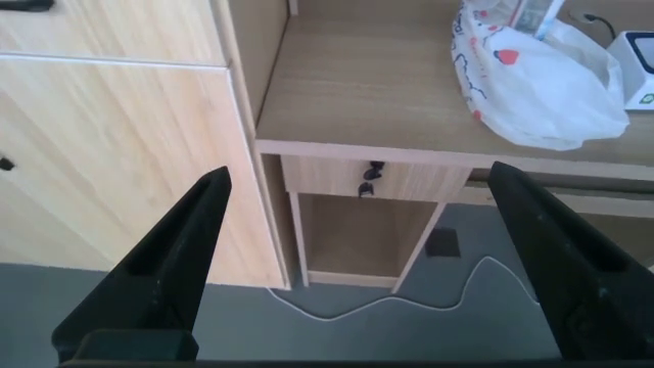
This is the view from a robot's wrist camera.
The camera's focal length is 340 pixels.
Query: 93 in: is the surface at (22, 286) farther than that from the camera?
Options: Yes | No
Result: No
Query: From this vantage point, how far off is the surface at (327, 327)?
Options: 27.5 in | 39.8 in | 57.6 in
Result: 39.8 in
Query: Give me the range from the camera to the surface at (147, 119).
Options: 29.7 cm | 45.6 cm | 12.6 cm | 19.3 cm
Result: 45.6 cm
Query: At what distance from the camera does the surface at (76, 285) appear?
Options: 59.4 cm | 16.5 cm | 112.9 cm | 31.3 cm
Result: 112.9 cm
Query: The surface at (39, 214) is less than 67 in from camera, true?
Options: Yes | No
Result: Yes
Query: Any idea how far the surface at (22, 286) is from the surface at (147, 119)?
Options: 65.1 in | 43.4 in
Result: 43.4 in
